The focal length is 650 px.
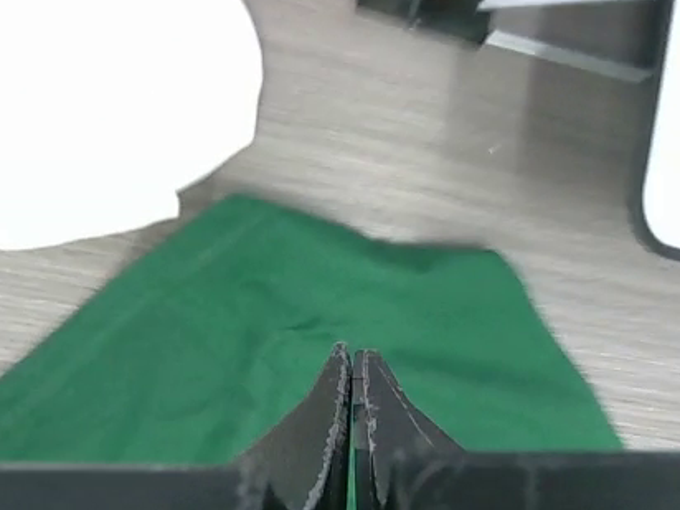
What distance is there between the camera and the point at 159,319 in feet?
1.082

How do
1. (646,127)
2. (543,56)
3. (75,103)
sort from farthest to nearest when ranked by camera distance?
(543,56), (75,103), (646,127)

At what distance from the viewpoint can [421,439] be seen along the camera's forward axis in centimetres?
9.0

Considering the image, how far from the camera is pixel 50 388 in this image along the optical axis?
0.320m

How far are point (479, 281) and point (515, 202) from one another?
49mm

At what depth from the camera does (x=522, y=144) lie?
36.2cm

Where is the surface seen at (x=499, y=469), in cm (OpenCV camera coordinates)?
(0.9, 1.2, 3.4)

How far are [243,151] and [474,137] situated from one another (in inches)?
4.95

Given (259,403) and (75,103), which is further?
(259,403)

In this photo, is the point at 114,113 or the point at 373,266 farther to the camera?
the point at 373,266

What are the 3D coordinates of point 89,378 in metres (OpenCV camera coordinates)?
(-0.123, 0.061, 0.323)

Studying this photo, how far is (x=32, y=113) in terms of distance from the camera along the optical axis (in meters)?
0.289

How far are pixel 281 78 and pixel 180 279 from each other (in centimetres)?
11.6

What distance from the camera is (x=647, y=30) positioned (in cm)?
37.4

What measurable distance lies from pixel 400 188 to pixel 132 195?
0.447ft

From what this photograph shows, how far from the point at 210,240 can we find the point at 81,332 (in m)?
0.077

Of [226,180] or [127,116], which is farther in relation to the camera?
[226,180]

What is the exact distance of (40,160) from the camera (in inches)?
11.36

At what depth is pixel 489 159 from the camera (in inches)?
14.14

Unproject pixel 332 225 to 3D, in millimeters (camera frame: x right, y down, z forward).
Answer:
(-4, -15, 343)

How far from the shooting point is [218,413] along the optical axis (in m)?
0.333

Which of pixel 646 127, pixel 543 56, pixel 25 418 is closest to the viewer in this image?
pixel 646 127

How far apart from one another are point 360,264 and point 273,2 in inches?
5.61
